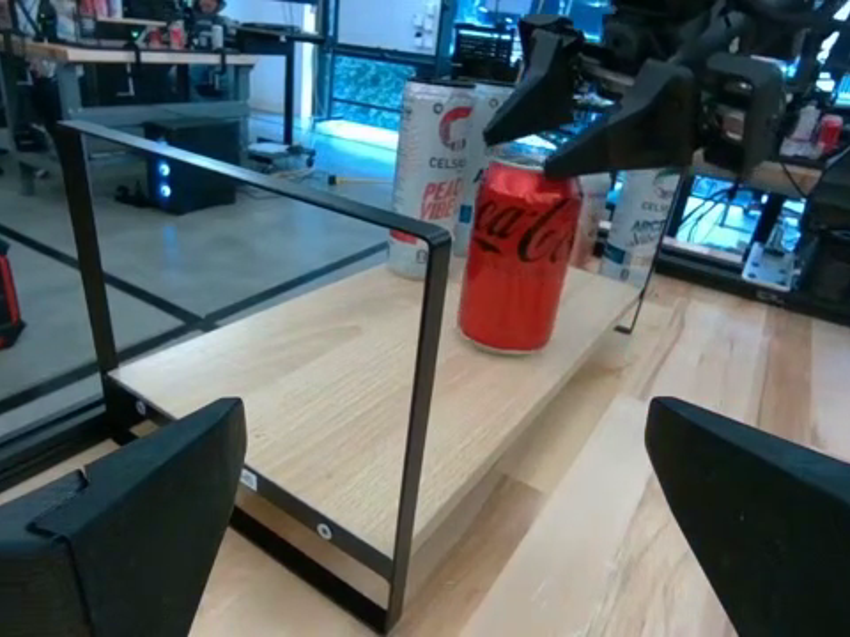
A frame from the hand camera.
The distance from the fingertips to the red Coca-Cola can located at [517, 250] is 26.6 centimetres.
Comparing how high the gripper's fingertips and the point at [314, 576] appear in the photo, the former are higher.
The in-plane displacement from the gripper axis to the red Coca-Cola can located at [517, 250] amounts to 6.6 centimetres right and 2.3 centimetres down.
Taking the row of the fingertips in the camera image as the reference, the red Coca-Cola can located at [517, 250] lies above it.
